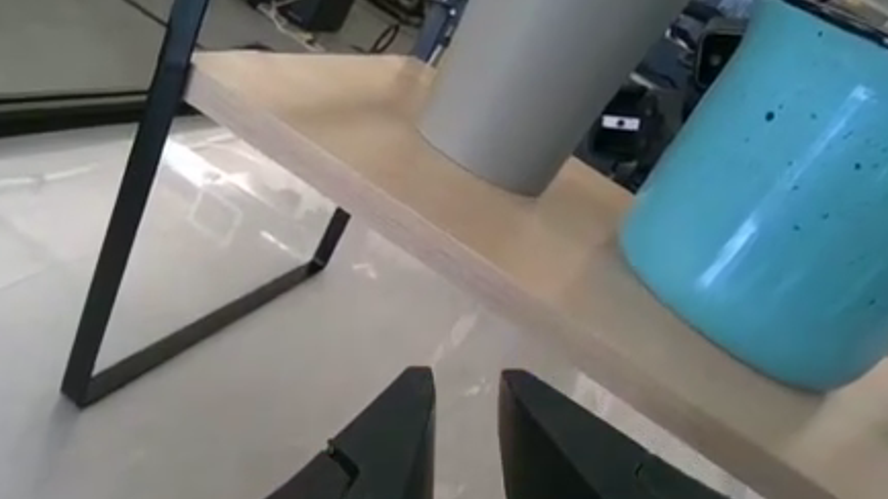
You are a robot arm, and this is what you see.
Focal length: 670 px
The lateral and vertical move bringing the gripper in line with the teal mug at (831, 172) is 112 millimeters right and 20 millimeters up.
From where the picture was taken, the teal mug at (831, 172) is about 191 millimeters away.
